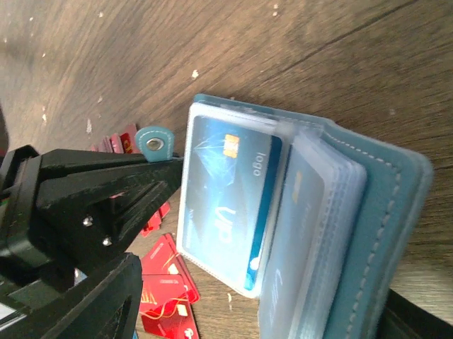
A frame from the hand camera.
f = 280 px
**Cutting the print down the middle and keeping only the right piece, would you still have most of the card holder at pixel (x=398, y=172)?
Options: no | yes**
yes

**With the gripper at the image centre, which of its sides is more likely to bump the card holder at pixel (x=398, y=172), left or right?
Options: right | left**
right

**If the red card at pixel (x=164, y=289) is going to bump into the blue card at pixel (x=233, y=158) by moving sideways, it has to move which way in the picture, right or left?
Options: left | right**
right

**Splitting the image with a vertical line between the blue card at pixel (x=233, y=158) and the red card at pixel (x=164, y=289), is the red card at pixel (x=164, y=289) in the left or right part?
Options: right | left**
left

